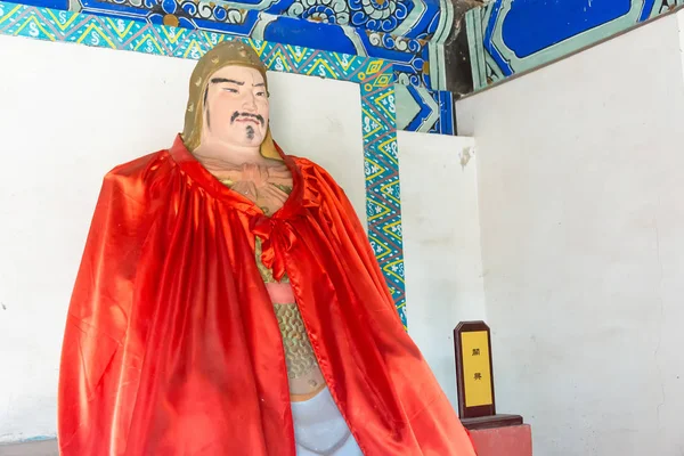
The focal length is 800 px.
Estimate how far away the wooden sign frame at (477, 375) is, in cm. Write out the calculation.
Opposite edges: (470, 321), (477, 417)
Physical size ≈ 27.0 cm
Size in pixels = √((477 - 470)² + (417 - 321)²) = 96 px
Distance = focal length · physical size / size in pixels = 800 · 27.0 / 96 = 225.0 cm
